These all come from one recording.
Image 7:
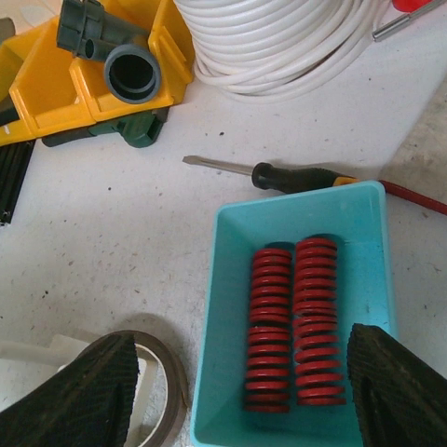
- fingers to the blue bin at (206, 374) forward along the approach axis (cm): 7.4
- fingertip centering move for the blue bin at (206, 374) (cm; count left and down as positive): [1.7, 9.8]
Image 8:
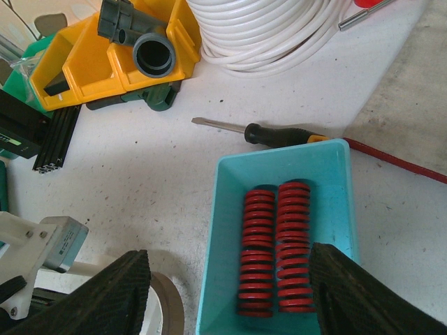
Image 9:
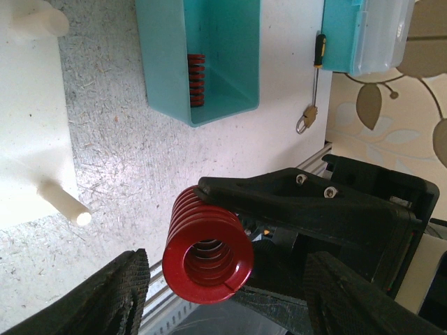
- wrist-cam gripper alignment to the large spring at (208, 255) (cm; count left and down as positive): [0.8, 0.0]
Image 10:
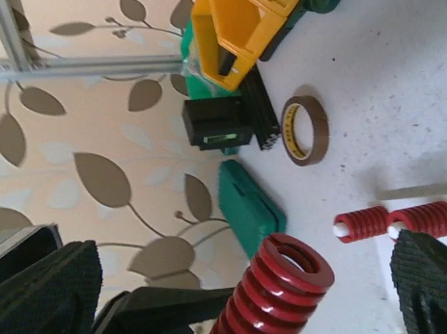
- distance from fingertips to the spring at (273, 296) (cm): 3.7
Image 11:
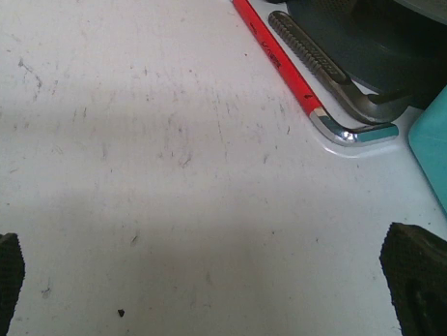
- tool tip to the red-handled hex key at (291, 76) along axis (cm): 16.9
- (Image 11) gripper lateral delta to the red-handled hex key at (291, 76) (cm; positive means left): -6.3
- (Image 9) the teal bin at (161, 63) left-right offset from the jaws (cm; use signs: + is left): 6.3
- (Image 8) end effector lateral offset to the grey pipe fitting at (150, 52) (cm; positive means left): 10.7
